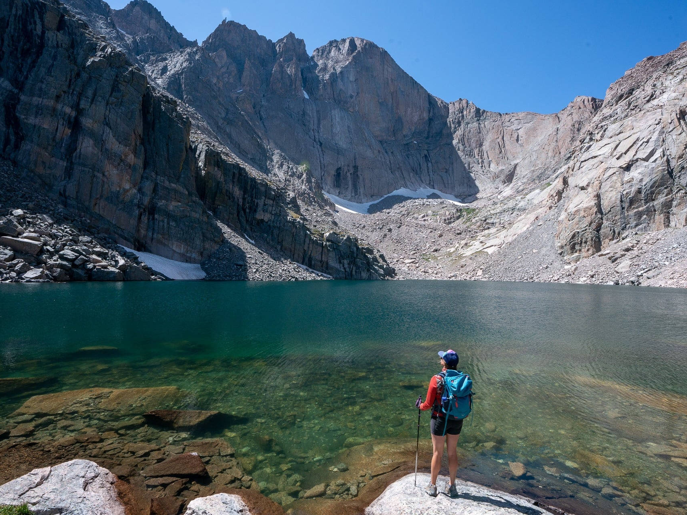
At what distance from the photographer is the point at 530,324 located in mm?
26188

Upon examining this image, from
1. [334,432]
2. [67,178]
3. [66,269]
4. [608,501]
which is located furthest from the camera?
[67,178]

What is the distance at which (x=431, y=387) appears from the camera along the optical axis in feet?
20.5

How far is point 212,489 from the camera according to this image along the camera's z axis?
7.00m

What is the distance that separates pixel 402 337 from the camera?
852 inches

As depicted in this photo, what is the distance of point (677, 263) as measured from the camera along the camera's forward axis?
197 feet

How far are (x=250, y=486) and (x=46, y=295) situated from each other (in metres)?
32.9

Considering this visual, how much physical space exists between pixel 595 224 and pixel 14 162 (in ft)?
340

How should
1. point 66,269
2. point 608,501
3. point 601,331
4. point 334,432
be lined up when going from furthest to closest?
point 66,269 > point 601,331 > point 334,432 > point 608,501

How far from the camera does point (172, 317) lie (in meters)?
26.5

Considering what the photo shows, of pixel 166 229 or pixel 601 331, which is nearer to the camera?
pixel 601 331

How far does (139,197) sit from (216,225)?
13444 millimetres

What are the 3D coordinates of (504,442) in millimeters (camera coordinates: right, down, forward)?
(3922, 4500, 9001)

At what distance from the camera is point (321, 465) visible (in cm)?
810

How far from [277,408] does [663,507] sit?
8769 millimetres

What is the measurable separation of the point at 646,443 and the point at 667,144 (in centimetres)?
9302

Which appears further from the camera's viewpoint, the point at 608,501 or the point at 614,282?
the point at 614,282

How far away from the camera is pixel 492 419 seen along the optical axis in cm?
1042

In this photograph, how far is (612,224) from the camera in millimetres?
76549

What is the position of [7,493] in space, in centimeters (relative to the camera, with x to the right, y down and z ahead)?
(-481, 339, 548)

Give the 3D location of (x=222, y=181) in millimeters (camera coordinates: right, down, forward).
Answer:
(-25707, -16272, 80522)

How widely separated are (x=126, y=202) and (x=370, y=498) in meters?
67.4

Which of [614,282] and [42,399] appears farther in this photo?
[614,282]
